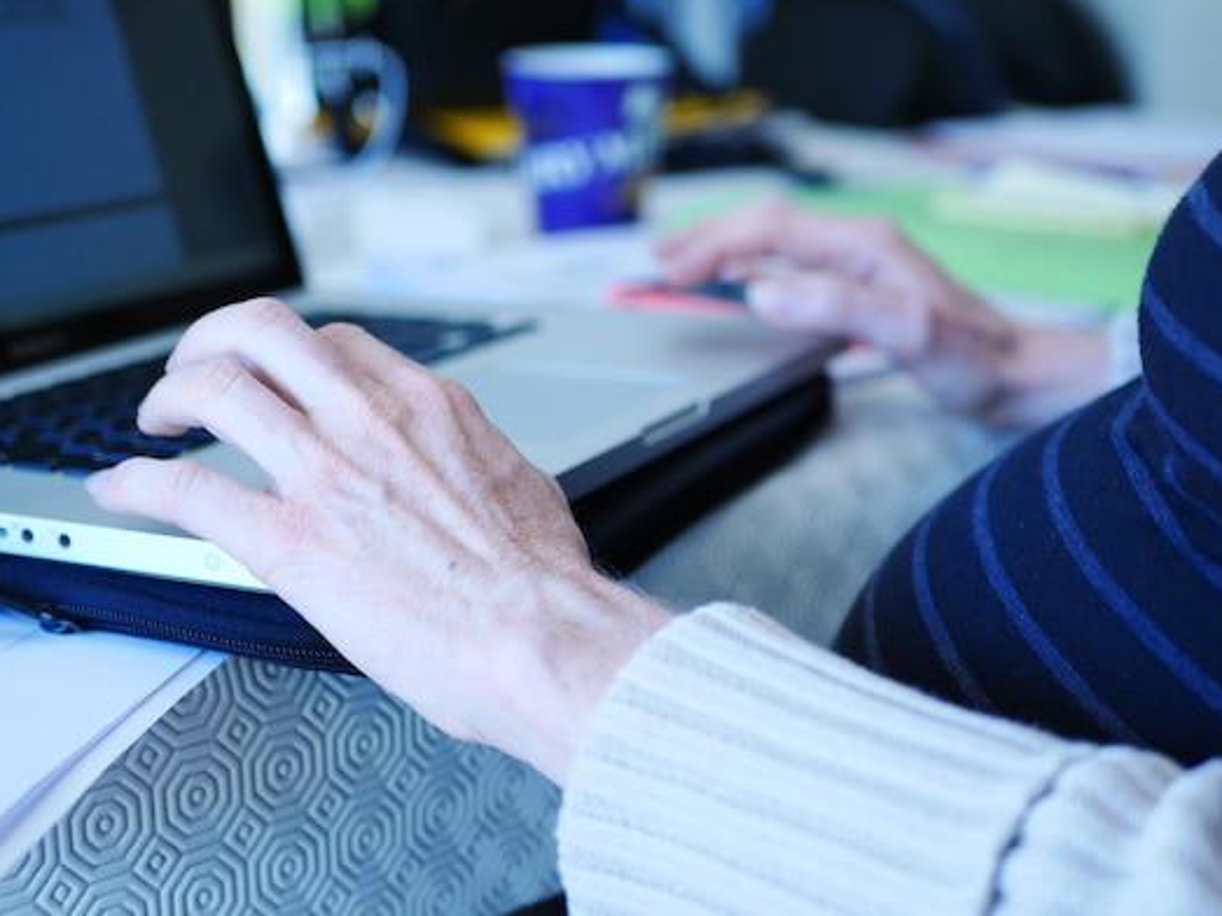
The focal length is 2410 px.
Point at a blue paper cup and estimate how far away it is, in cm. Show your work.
Position in the image: (587, 127)
Endpoints: (585, 225), (589, 43)
Size in the image = √((589 − 585)² + (225 − 43)²) = 182 px
Physical size ≈ 9.3 cm
Distance = focal length × physical size / size in the image = 2410 × 9.3 / 182 = 123.1 cm
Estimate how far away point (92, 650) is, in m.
0.719
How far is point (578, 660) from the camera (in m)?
0.690
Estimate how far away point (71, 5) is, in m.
0.945
